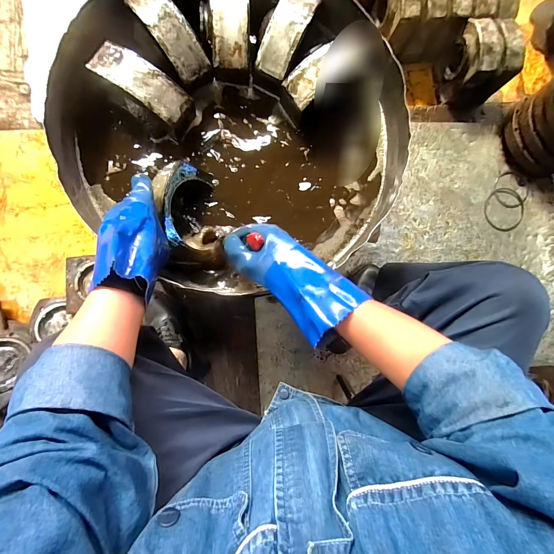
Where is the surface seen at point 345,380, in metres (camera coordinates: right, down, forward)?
(0.198, 0.298, 0.854)

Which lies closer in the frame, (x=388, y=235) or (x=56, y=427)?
(x=56, y=427)

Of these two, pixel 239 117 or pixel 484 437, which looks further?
pixel 239 117

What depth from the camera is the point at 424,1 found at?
2.736 feet

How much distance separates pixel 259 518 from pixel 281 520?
0.016 m

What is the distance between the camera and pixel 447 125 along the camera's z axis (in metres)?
0.948

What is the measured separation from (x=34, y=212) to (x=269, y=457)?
0.963 metres

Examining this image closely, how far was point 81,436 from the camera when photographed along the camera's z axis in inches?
10.76

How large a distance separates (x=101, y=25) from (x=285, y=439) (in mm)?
679

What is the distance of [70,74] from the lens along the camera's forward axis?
1.611ft

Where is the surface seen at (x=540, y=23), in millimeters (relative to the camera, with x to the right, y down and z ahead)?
(962, -927, 1086)

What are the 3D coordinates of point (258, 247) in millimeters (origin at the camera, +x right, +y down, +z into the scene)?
(-25, -40, 400)

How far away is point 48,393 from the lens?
0.891 ft

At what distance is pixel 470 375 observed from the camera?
0.877ft

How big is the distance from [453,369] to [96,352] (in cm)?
35.6

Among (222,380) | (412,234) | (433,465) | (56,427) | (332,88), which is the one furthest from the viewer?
(412,234)

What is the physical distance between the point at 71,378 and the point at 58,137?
0.406m

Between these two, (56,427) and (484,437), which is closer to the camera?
(484,437)

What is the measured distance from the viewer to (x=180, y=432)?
1.276 ft

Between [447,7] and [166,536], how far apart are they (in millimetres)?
1277

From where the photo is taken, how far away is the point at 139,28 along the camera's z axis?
499 mm

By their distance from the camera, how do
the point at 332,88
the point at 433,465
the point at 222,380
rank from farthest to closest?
the point at 222,380 → the point at 332,88 → the point at 433,465

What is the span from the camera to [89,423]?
27.9cm
